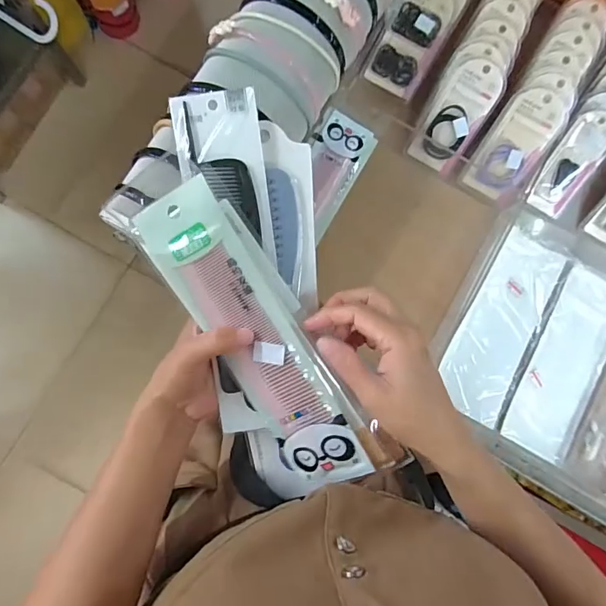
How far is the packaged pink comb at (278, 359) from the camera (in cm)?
34.0
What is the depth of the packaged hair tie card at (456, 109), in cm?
58.5
